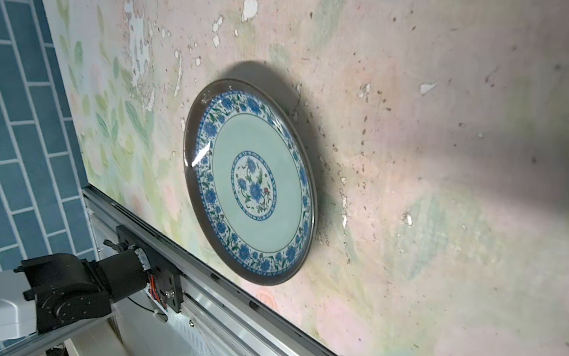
Prompt: in the picture how much farther away the spot at <166, 171> is than the spot at <465, 237>
(in inches) A rough figure will do. Reply in plain English.
Response: Along the optical axis, the spot at <166, 171> is offset behind the spot at <465, 237> by 8 inches.

Prompt: in the picture how much farther away the spot at <76, 24> is than the spot at <403, 226>
(in inches) A rough figure will do. Reply in plain English.
Response: Along the optical axis, the spot at <76, 24> is offset behind the spot at <403, 226> by 10 inches.

Prompt: in the picture how much farther away the spot at <3, 334> is than the spot at <369, 29>
(in inches) A rough figure will do. Reply in plain English.
Response: Along the optical axis, the spot at <3, 334> is offset behind the spot at <369, 29> by 6 inches.

Prompt: please estimate depth for the spot at <460, 342>
(in inches) A rough figure will do. Reply in plain English.
Response: Along the camera's viewing axis, the spot at <460, 342> is 6 inches out.

Prompt: how far is the spot at <465, 237> from the spot at <76, 24> in real life
(in inches) A rough figure will do. Reply in plain English.
Response: A straight line from the spot at <76, 24> to the spot at <465, 237> would be 21 inches long.

